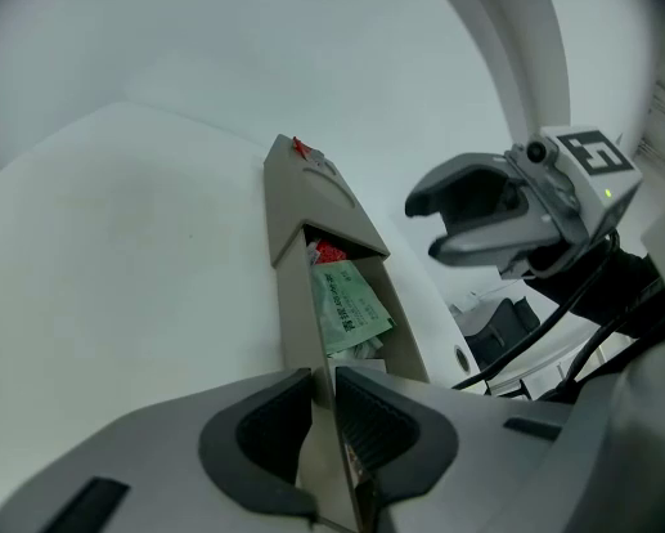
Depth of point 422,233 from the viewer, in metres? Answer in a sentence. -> Point 422,233 lies at roughly 0.828 metres from the camera.
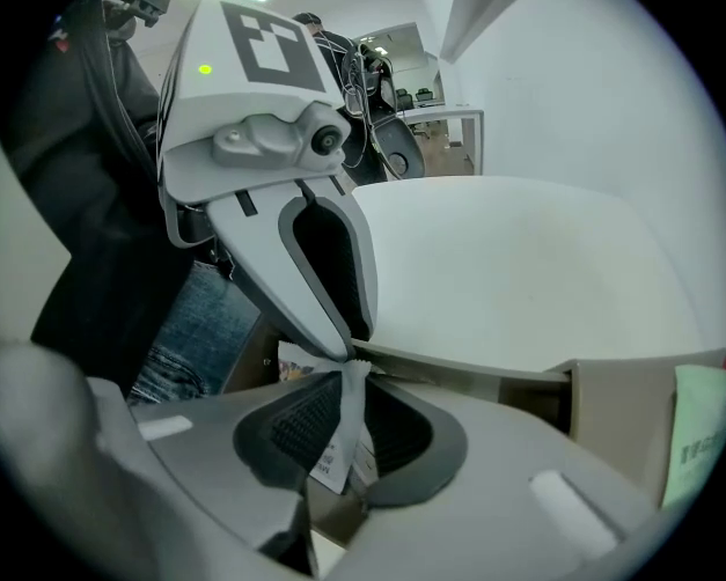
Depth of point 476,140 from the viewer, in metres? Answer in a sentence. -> Point 476,140 lies at roughly 1.153 metres from the camera.
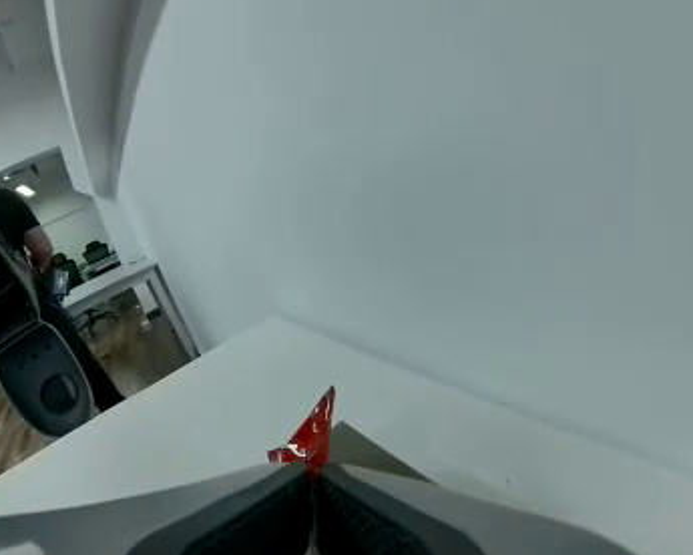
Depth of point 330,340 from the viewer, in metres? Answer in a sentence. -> Point 330,340 lies at roughly 0.388 metres from the camera.
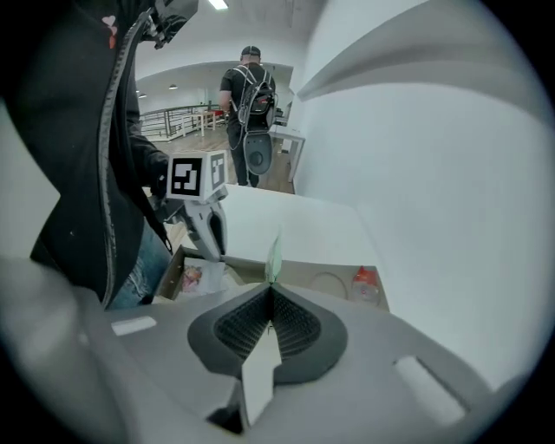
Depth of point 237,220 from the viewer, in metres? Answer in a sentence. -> Point 237,220 lies at roughly 0.381 metres from the camera.
